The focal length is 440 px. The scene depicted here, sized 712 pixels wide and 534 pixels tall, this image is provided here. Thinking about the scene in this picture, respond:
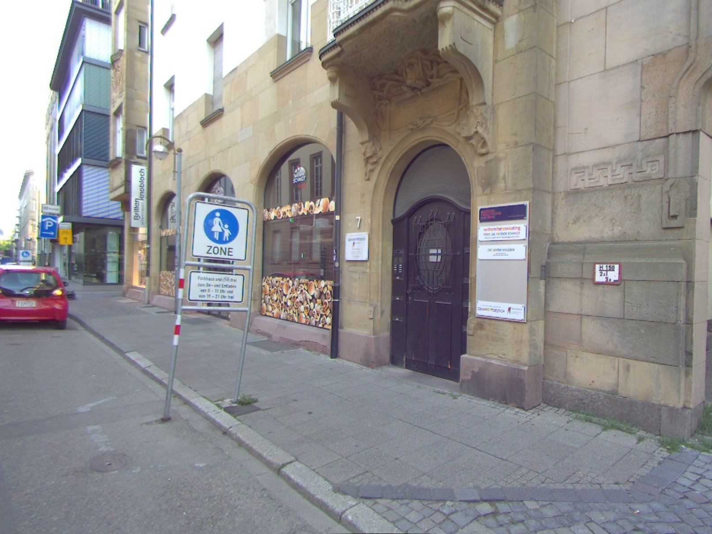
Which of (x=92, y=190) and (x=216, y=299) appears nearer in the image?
(x=216, y=299)

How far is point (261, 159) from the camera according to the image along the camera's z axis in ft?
30.3

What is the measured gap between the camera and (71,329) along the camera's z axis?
10.5 m

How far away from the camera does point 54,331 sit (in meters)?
10.1

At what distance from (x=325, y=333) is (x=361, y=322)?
1.02 meters

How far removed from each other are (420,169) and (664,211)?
12.7 feet

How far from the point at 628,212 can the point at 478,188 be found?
1515 mm

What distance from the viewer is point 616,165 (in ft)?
13.3

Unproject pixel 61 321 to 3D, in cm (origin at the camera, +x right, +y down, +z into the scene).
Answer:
(-724, 131, 1133)

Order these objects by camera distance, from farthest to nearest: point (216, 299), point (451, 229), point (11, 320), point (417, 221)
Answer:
point (11, 320)
point (417, 221)
point (451, 229)
point (216, 299)

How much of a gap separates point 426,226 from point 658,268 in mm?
3803

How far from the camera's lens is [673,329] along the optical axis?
3.54 m

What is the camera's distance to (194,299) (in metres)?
4.80

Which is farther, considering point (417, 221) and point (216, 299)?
point (417, 221)

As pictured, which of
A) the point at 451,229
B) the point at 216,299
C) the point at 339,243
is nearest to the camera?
the point at 216,299

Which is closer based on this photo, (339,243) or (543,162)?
(543,162)

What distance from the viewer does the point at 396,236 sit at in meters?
6.33

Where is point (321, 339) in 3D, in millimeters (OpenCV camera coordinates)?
(-552, 1153, 7315)

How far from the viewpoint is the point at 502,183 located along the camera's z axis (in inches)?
182

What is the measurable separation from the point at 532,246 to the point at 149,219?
49.7 feet

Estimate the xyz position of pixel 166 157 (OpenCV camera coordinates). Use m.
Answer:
(-6.11, -3.41, 14.63)

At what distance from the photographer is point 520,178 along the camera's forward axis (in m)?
4.41

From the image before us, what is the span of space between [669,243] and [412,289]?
10.5ft
